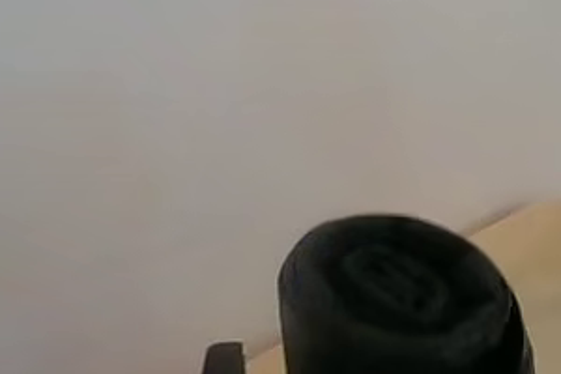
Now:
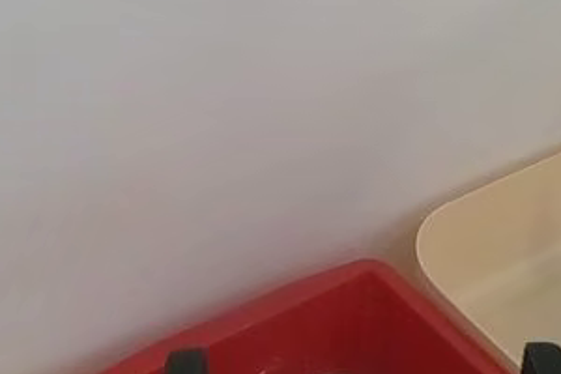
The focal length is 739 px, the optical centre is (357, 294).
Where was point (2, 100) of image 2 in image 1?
out of view
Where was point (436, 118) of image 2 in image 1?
[232, 279]
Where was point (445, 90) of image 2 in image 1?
[237, 251]
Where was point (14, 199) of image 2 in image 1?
out of view
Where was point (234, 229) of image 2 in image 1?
out of view
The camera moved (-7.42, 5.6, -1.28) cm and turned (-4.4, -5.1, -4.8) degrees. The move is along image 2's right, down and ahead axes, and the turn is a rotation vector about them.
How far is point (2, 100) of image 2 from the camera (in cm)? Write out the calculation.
Same point in image 1: out of view, so can't triangulate
Estimated depth ≈ 26.8 cm
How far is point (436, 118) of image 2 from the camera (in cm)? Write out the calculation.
Same point in image 1: (232, 279)
Lens distortion: small
With the camera's turn undone = (232, 279) rotated by (4.4, 5.1, 4.8) degrees = (302, 215)
Parallax in x = 302 − 436 = -134 px
Pixels from centre = 302 − 357 = -55 px
Depth = (focal length × move right − pixels from centre × move ahead) ÷ parallax = (739 × (-7.42) − (-55) × (-1.28)) ÷ (-134) = (-5483.38 − 70.4) ÷ (-134) = -5553.78 ÷ (-134) = 41.4 cm
